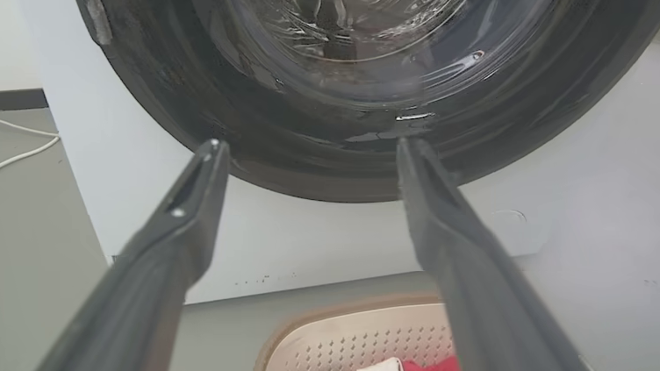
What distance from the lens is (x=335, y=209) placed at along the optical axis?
0.535 meters

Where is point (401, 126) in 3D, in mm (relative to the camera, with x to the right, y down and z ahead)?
(76, -62, 451)

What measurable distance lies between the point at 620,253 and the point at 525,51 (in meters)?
0.496

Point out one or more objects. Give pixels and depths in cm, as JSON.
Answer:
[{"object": "basket", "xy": [334, 356], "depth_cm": 50.6}]

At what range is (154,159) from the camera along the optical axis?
425mm

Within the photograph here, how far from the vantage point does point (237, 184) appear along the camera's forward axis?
47.4 centimetres

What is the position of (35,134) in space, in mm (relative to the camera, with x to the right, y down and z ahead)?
(-654, -111, 928)

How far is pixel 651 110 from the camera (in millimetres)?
1052

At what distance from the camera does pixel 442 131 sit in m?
0.446

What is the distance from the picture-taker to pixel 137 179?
44.0cm

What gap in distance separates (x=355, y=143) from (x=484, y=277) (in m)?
0.387

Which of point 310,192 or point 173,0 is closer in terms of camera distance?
point 173,0

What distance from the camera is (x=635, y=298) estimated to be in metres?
0.668

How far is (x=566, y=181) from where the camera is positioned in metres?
0.585

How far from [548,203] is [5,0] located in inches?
42.50

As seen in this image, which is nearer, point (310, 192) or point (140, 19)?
point (140, 19)

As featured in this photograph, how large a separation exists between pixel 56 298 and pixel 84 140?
14.32 inches

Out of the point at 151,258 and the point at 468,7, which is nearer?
the point at 151,258
